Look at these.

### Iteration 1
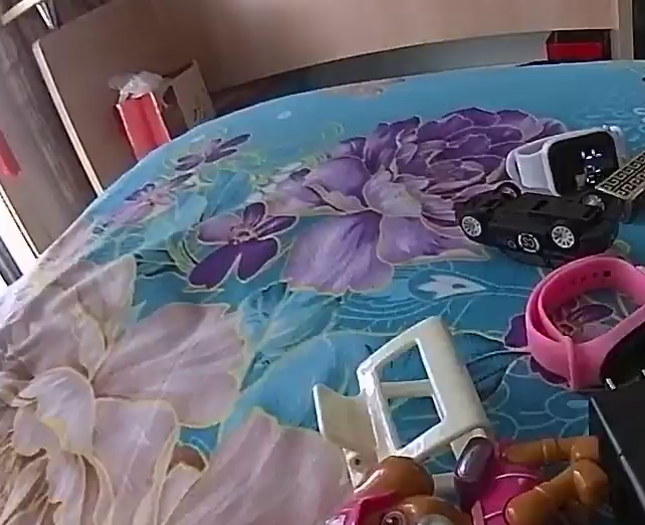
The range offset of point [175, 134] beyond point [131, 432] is 1.19 m.
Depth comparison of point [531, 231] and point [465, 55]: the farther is point [465, 55].
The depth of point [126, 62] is 1.57 m.
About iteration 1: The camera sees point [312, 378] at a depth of 0.24 m.

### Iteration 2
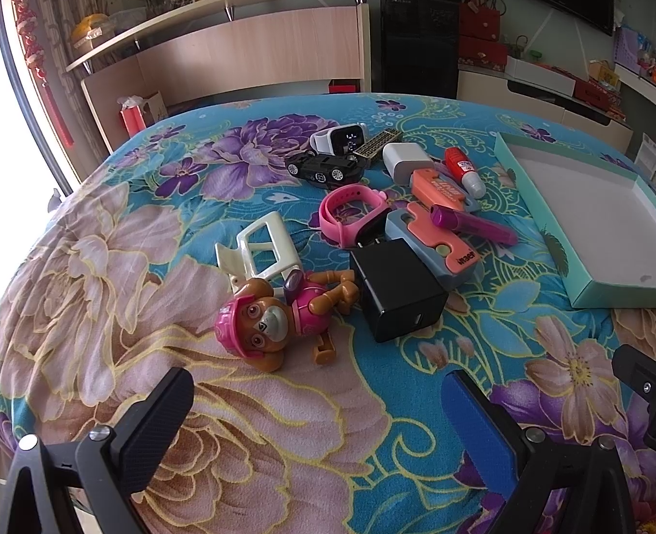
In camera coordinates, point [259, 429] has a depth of 0.13 m.
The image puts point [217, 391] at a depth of 0.15 m.
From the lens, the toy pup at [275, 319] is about 0.14 m away.

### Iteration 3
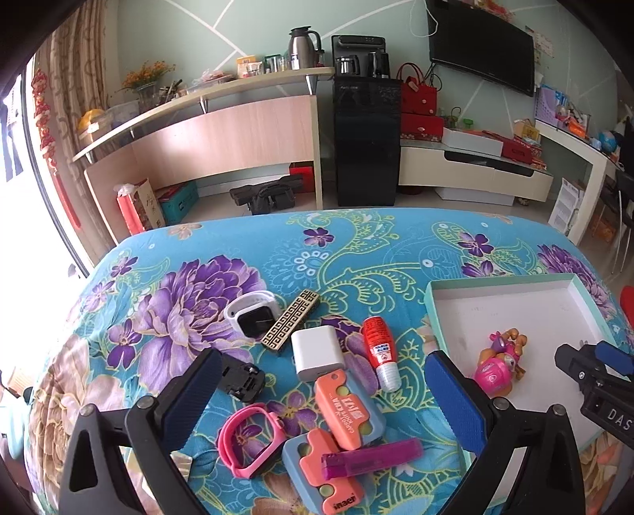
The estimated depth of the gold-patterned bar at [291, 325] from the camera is 0.24 m.
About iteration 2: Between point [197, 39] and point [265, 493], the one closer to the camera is point [265, 493].

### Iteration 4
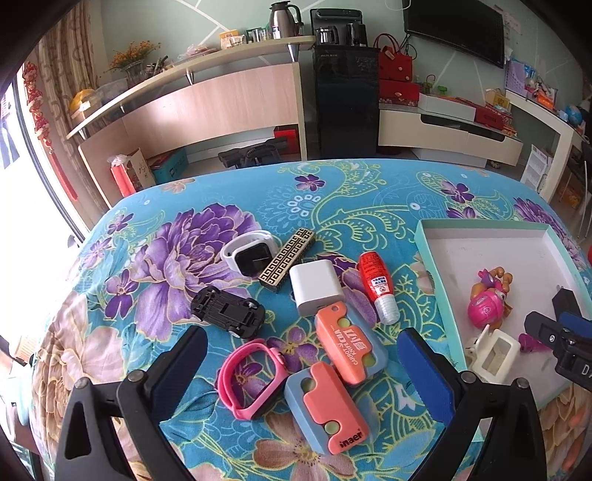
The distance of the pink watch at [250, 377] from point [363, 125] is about 1.27 m.

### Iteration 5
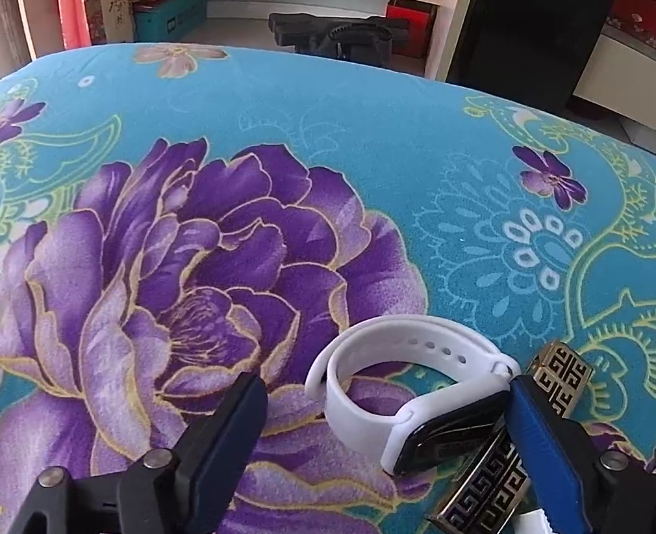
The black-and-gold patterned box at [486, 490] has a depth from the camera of 0.10 m.

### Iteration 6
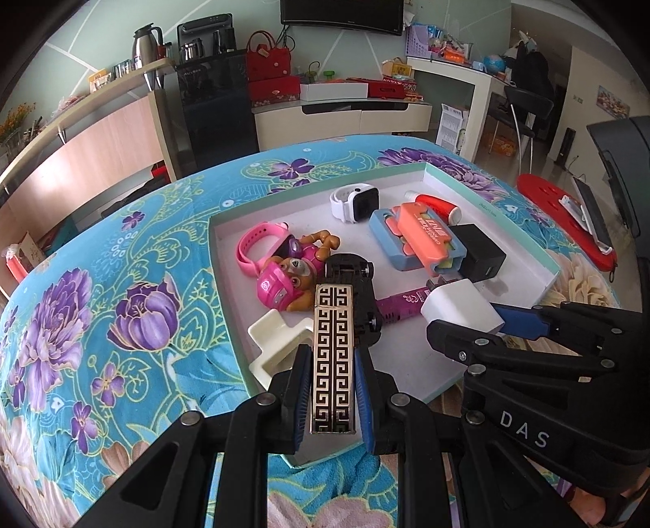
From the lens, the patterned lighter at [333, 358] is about 0.11 m away.
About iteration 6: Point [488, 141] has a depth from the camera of 1.72 m.
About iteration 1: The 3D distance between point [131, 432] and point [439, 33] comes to 1.45 m.
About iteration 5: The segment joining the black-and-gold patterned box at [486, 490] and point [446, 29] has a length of 0.90 m.
